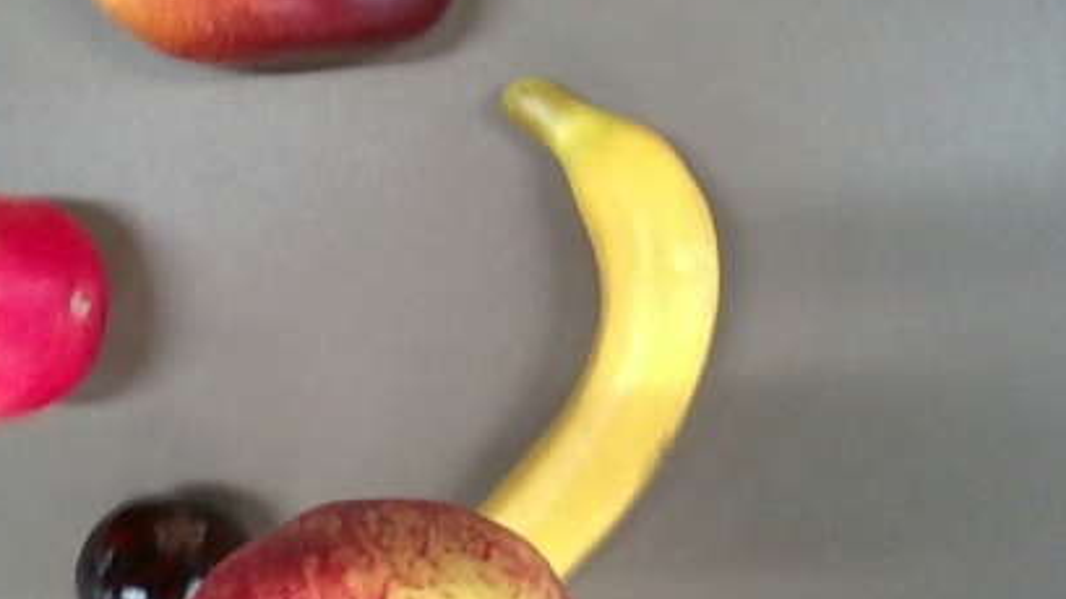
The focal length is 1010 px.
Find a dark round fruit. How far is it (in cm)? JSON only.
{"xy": [149, 556], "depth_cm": 33.2}
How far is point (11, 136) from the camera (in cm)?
36.1
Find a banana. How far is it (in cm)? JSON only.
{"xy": [566, 496], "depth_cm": 33.1}
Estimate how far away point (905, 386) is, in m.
0.352
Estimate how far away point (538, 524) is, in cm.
33.4
